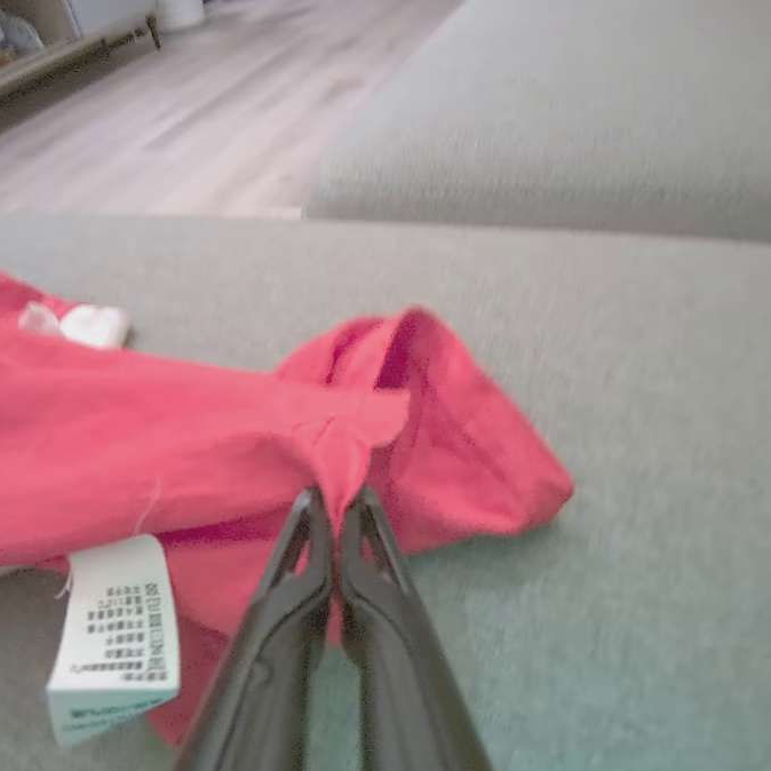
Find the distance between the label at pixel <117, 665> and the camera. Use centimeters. Estimated at 11.4 centimeters.
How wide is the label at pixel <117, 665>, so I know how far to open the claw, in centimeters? I'd say 2.4 centimeters.
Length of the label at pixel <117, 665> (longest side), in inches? 1.5 inches end to end.
